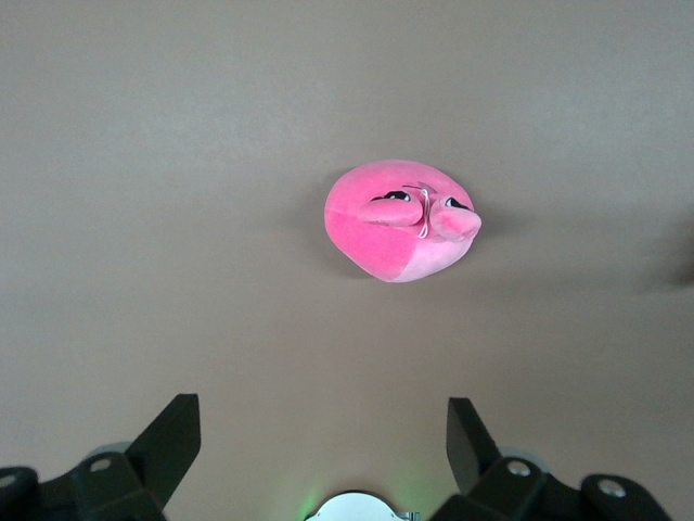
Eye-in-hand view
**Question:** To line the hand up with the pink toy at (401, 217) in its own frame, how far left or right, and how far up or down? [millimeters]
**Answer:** right 59, up 86

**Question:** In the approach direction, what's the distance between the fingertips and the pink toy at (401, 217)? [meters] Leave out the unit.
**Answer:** 0.25

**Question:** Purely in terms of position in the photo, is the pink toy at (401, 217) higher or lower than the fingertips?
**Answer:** higher

